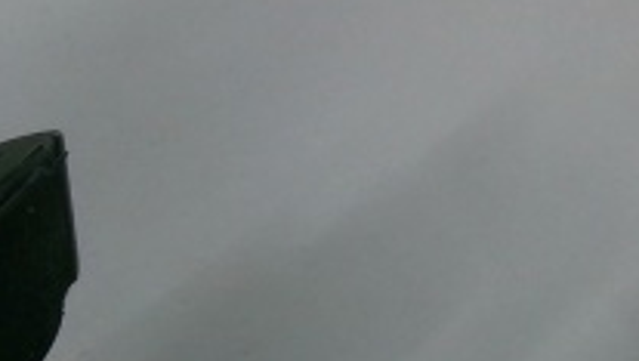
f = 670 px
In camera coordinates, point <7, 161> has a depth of 7.9 cm.
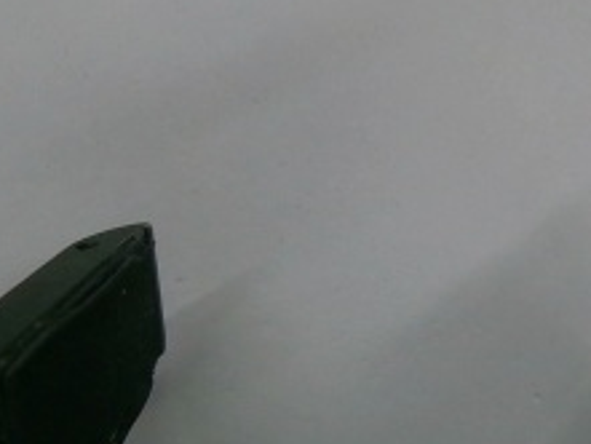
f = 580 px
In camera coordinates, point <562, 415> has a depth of 10.2 cm.
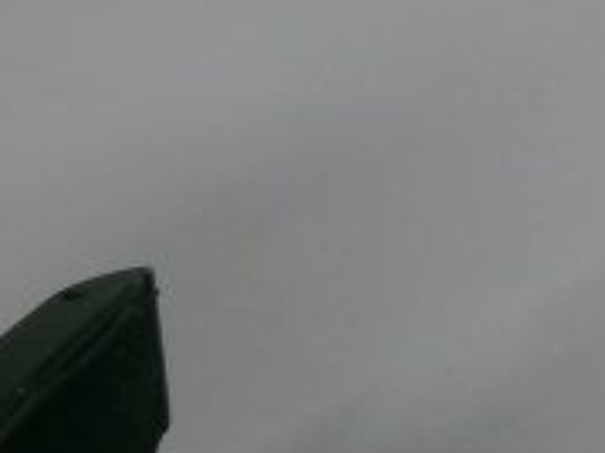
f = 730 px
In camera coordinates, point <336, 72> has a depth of 18.8 cm.
